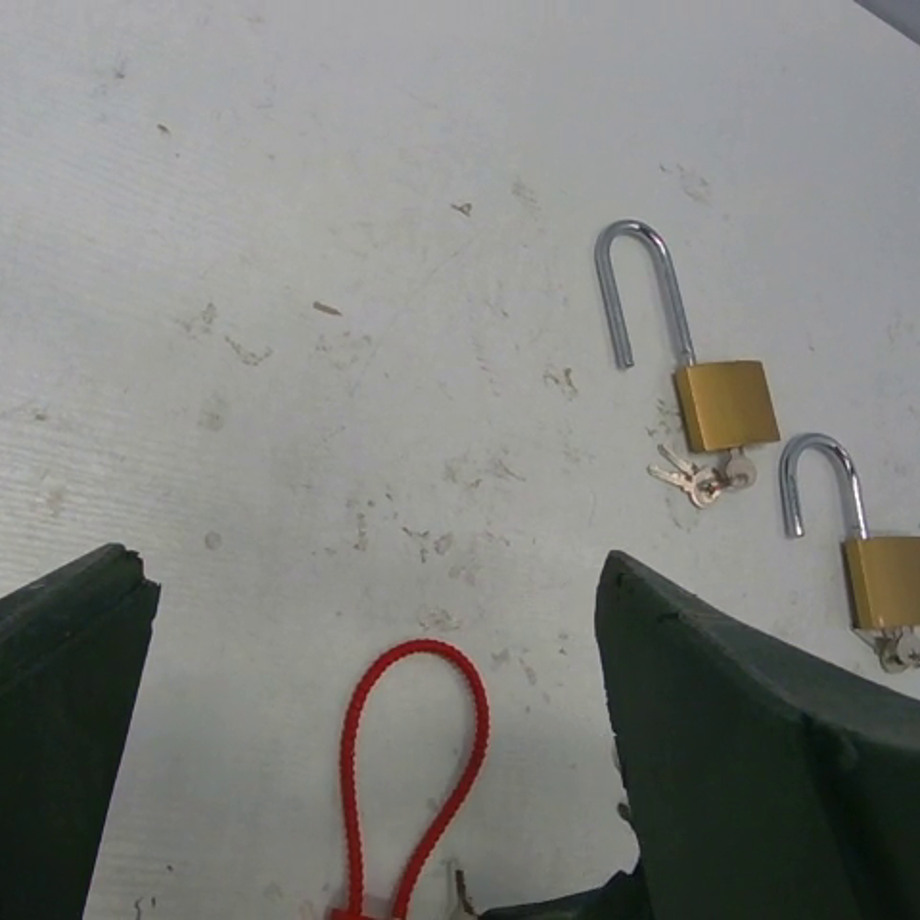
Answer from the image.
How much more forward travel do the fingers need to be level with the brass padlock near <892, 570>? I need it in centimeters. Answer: I'd say 17.2 centimeters.
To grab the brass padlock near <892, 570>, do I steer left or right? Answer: right
